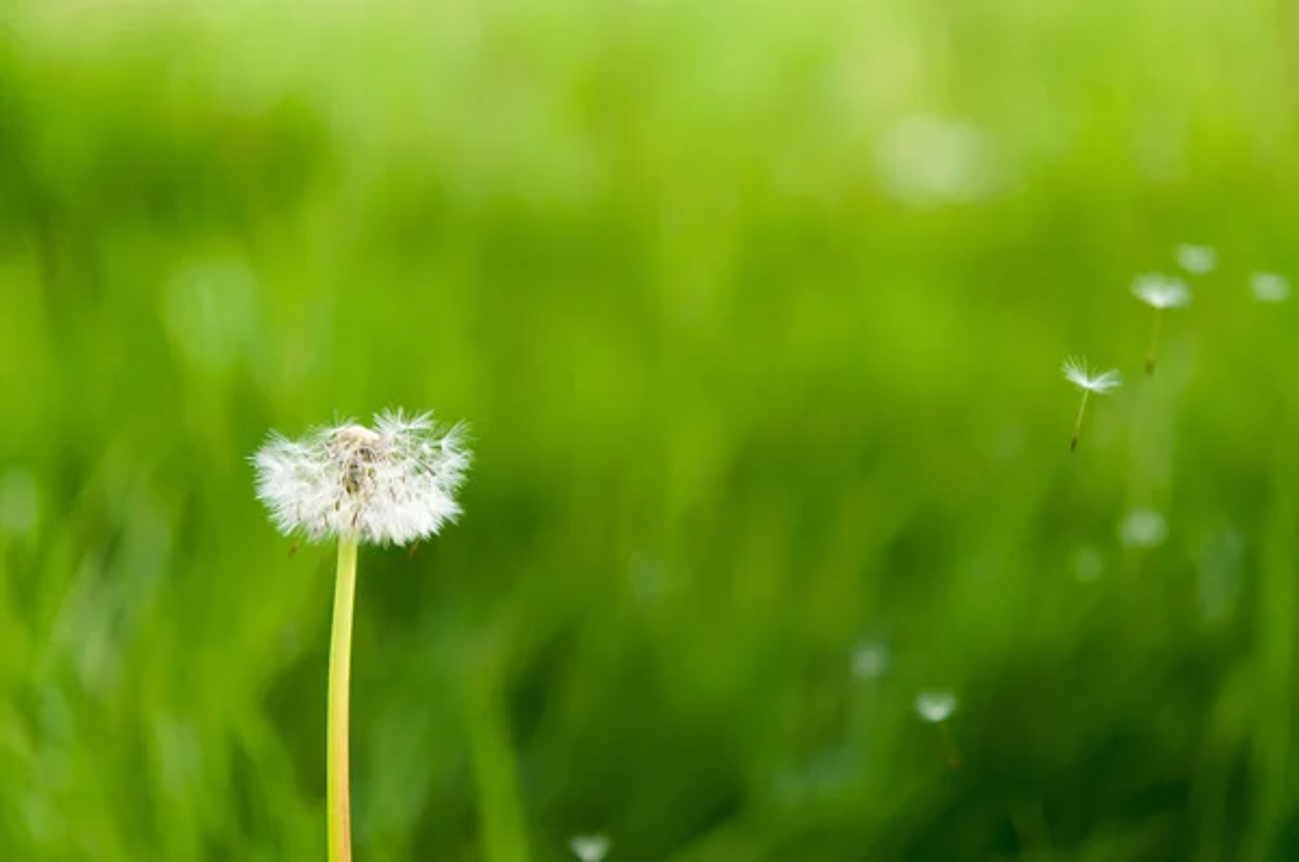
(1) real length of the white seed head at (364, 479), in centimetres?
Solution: 3.9 centimetres
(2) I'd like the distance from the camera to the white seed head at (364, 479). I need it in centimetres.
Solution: 45.8 centimetres
